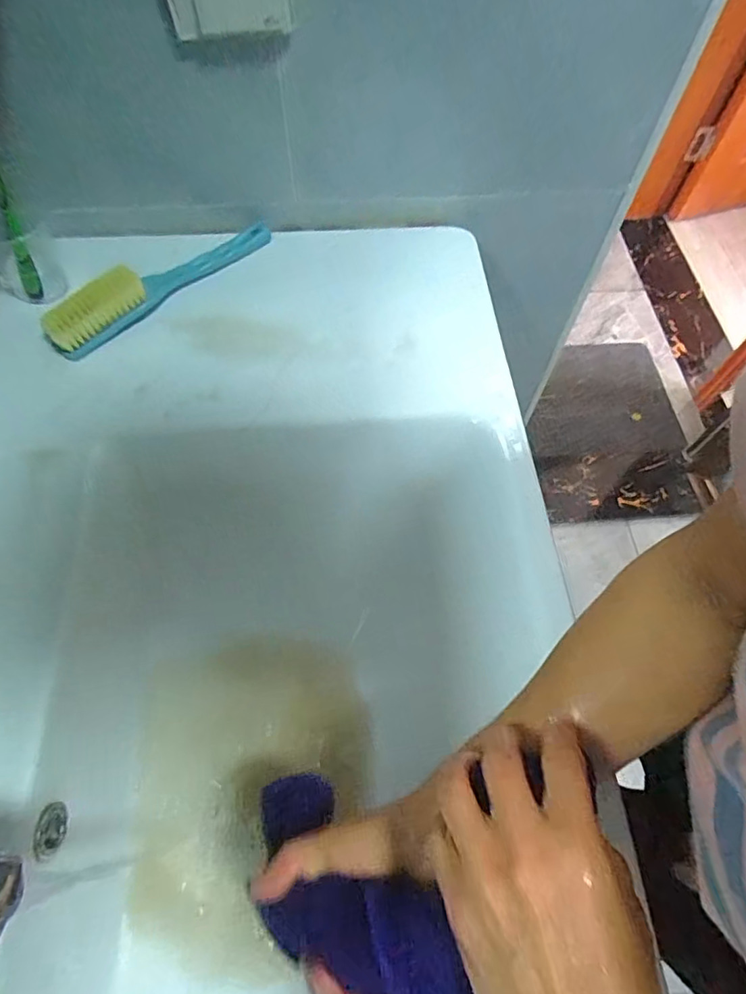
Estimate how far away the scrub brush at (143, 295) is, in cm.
47.7
